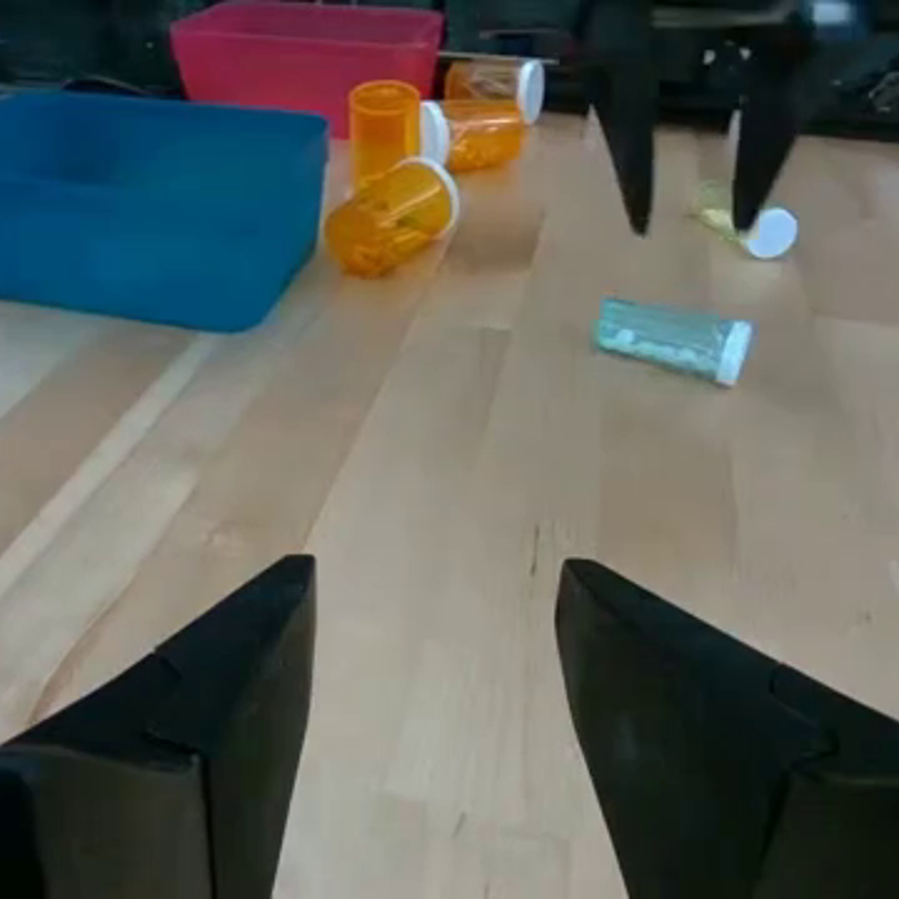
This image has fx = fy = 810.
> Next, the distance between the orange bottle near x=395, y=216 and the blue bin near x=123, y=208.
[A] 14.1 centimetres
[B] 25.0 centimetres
A
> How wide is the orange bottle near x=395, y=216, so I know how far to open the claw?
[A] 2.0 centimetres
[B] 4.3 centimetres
B
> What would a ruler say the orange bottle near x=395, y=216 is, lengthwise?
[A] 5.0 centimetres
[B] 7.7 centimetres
B
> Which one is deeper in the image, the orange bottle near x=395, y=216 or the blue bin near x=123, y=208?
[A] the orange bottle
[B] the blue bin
A
